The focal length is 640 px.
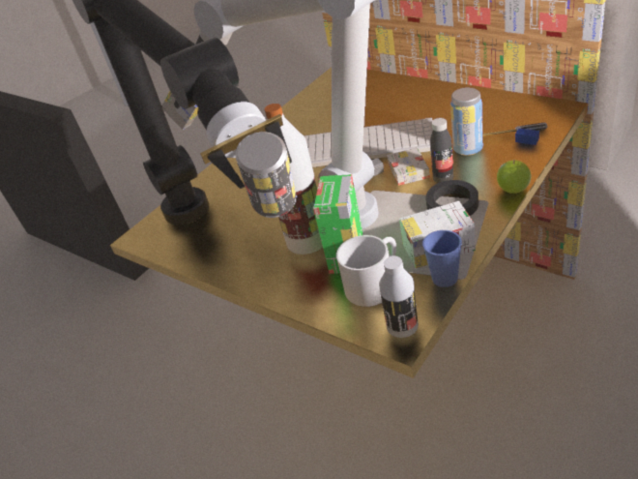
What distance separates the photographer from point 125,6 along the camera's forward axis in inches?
41.72

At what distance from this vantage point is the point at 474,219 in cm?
127.8

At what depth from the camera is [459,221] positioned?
117.8cm

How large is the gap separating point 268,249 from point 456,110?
1.670ft

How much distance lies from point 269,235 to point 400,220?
0.995ft

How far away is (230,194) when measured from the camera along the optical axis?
150.6 centimetres

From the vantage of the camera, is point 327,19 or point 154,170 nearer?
point 154,170

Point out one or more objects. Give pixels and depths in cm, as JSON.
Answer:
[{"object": "jar", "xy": [466, 121], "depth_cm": 138.8}, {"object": "screwdriver", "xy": [527, 127], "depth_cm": 146.7}, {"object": "bottle", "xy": [398, 299], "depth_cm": 102.4}, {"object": "mug", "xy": [361, 257], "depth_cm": 119.4}]

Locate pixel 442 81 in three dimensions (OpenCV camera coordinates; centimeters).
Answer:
(33.9, -43.3, 173.6)

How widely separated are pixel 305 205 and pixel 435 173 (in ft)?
1.086

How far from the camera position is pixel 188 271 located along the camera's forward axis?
132.4cm

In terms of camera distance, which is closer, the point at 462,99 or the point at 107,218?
the point at 462,99

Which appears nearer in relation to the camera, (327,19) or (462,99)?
(462,99)

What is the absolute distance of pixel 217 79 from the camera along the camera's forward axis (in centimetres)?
92.8

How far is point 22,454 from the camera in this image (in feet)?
5.957

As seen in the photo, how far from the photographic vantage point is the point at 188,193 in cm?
143.2

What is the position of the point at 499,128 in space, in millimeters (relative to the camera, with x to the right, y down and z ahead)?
(434, -268, 1513)

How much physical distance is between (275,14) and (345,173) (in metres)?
0.318
